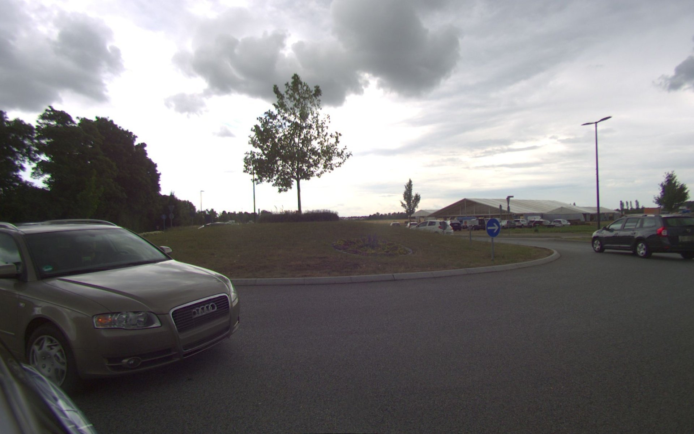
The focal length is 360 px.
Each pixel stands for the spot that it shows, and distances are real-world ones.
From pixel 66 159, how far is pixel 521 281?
1626 inches

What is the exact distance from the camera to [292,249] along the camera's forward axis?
37.0 ft

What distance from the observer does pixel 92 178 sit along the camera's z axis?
29.8m

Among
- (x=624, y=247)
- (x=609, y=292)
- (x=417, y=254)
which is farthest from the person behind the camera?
(x=624, y=247)

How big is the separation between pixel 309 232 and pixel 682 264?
12030mm

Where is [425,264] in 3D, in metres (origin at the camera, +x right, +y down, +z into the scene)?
(2.26, 1.27, 9.72)

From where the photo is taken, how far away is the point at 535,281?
777 cm

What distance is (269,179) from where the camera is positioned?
1854cm

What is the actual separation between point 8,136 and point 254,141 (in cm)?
3003

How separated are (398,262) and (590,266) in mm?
5346

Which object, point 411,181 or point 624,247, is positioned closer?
point 624,247

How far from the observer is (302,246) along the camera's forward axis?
11785mm

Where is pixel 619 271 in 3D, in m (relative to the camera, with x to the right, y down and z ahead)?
(7.15, 1.39, 9.26)

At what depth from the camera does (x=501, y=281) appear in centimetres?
778

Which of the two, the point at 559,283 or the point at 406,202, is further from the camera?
the point at 406,202

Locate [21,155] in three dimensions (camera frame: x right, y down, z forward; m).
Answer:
(-33.26, -6.09, 37.49)

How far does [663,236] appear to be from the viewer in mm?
11730

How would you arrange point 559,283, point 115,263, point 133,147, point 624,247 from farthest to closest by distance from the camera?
1. point 133,147
2. point 624,247
3. point 559,283
4. point 115,263

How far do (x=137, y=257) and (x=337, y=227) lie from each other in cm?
1100

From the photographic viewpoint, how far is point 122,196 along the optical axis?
40.9m

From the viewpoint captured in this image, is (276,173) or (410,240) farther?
(276,173)

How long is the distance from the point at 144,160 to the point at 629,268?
2052 inches

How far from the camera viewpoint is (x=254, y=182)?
63.0 ft
